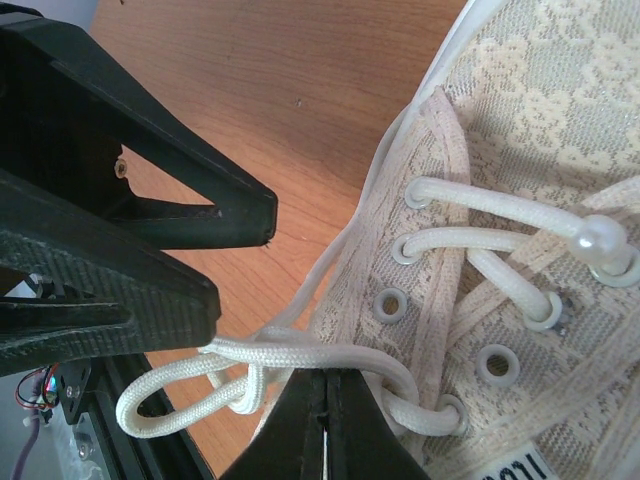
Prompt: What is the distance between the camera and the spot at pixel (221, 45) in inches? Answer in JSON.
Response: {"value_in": 11.0}

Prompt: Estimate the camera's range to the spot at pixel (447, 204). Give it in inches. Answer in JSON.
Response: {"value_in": 3.8}

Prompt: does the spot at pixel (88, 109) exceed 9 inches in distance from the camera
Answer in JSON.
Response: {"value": false}

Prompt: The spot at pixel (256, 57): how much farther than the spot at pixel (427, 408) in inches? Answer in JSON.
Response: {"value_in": 6.5}

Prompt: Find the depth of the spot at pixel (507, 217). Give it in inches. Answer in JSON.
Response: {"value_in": 3.3}

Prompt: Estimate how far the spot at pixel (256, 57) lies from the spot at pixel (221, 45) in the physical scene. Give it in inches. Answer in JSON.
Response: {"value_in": 1.9}

